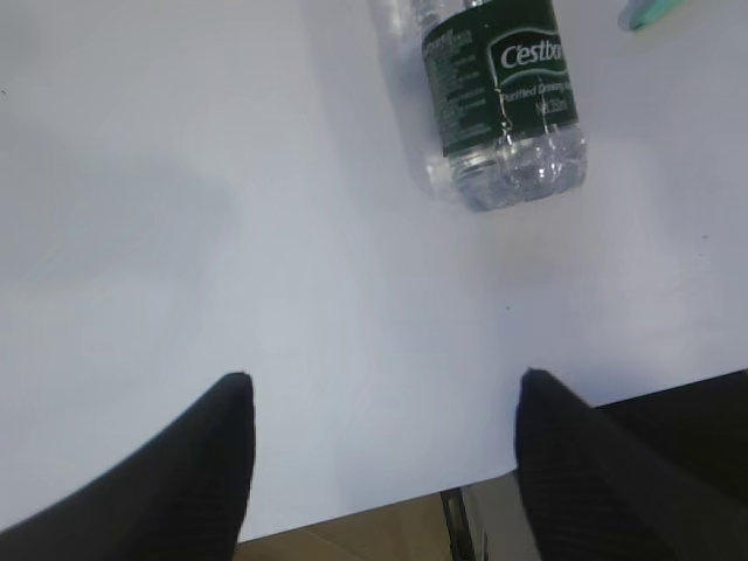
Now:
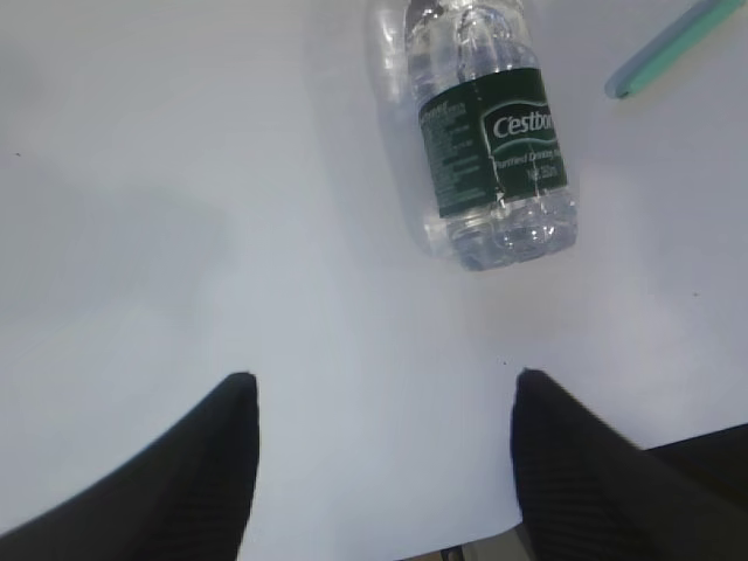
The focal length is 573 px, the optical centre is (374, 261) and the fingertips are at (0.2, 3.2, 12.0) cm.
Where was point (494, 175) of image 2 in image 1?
[501, 109]
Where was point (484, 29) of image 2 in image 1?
out of view
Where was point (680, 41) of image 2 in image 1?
out of view
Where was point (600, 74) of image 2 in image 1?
[613, 3]
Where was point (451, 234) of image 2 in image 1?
[455, 173]
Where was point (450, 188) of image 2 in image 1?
[454, 125]
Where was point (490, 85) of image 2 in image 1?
[498, 11]
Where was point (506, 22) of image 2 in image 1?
out of view
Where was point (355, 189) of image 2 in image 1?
[355, 128]
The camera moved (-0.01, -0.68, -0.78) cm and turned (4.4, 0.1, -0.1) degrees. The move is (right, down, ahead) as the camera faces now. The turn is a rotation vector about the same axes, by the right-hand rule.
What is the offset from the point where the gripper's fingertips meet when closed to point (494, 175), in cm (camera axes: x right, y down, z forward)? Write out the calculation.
Match in image 1: (501, 109)
Lens distortion: small
With the camera's turn undone = (501, 109) rotated by (-4.4, -0.1, 0.1) degrees = (498, 156)
Parallax in y = 156 − 175 = -19 px
Pixels from centre = 156 − 261 = -105 px
Depth = (focal length × move down − pixels from centre × move ahead) ÷ parallax = (573 × (-0.68) − (-105) × (-0.78)) ÷ (-19) = (-389.64 − 81.9) ÷ (-19) = -471.54 ÷ (-19) = 24.8 cm
Right of the camera = (x − centre x) × depth ÷ focal length = (494 − 374) × 24.8 ÷ 573 = 5.2 cm
Down from the camera = (y − centre y) × depth ÷ focal length = (175 − 261) × 24.8 ÷ 573 = -3.7 cm
Offset = (right, down, depth) − fingertips = (5.2, -3.7, 24.8) − (0.2, 3.2, 12.0) = (5.0, -6.9, 12.8) cm
Would closing now pinch that exact spot? no
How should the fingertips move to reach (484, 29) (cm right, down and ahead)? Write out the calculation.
Match in image 1: out of view, so can't triangulate
Estimated depth ≈ 25.1 cm
Right of the camera = (x − centre x) × depth ÷ focal length = (484 − 374) × 25.1 ÷ 573 = 4.8 cm
Down from the camera = (y − centre y) × depth ÷ focal length = (29 − 261) × 25.1 ÷ 573 = -10.2 cm
Offset = (right, down, depth) − fingertips = (4.8, -10.2, 25.1) − (0.2, 3.2, 12.0) = (4.6, -13.4, 13.1) cm
Would closing now pinch that exact spot? no
